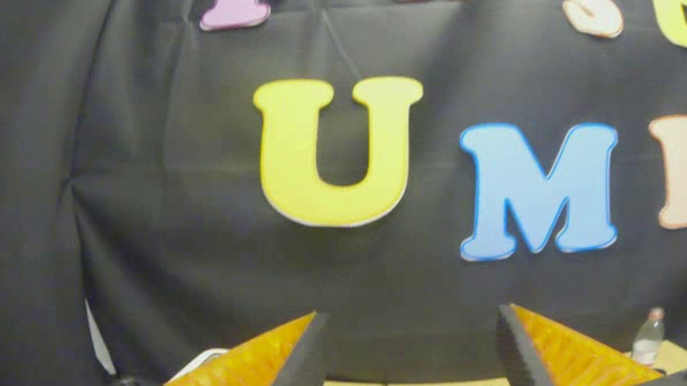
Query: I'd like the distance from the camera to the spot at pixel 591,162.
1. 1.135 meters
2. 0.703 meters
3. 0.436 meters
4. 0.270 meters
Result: 3
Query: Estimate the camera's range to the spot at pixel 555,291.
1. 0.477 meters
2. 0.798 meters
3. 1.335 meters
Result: 1
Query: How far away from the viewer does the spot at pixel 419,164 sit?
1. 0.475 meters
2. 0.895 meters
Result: 1
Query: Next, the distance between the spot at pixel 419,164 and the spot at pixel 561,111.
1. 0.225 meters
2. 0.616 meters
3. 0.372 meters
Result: 1
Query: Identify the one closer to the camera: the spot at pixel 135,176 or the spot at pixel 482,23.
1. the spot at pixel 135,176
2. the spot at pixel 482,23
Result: 2
